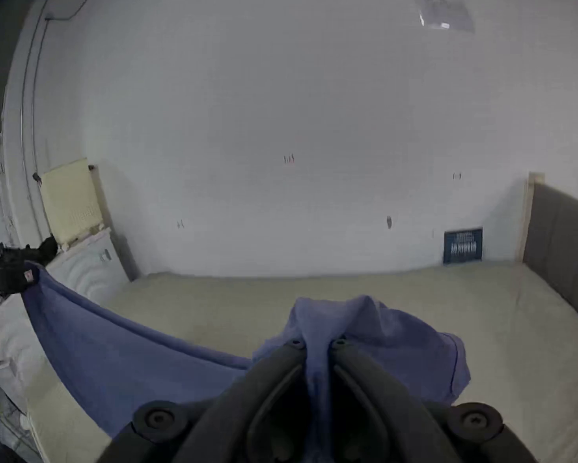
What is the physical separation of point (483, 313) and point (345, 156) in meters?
0.688

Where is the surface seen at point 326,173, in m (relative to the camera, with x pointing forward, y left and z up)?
(0.793, -0.133, 0.211)

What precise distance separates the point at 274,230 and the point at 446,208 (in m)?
0.694

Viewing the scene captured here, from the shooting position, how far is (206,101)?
0.816m

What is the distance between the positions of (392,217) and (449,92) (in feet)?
1.705

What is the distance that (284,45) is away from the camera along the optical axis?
646 millimetres

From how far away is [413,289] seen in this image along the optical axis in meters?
0.664

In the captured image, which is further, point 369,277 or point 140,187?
point 140,187

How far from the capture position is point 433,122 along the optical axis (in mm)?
604

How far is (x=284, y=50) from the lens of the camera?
65.5 cm

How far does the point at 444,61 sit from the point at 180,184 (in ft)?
4.034

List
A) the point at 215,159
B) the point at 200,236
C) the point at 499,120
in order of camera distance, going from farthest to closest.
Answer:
the point at 200,236 → the point at 215,159 → the point at 499,120

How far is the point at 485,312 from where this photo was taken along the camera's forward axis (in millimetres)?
443

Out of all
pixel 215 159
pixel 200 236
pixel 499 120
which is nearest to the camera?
pixel 499 120

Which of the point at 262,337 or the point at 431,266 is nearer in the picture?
the point at 262,337

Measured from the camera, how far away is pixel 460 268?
67.0 cm

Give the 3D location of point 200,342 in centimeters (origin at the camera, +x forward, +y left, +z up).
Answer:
(65.2, 30.3, -36.1)

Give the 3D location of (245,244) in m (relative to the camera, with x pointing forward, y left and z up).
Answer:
(1.012, 0.199, -0.060)

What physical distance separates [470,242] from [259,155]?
920mm

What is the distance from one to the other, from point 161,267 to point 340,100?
135.3 centimetres

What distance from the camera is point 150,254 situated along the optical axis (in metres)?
1.288

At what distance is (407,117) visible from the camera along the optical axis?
0.630 meters
